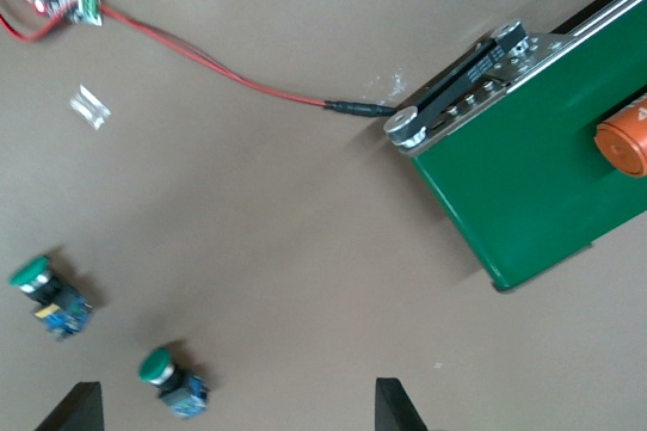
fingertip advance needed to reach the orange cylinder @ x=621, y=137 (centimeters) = 15.2
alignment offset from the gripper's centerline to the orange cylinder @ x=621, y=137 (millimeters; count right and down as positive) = +244, -101
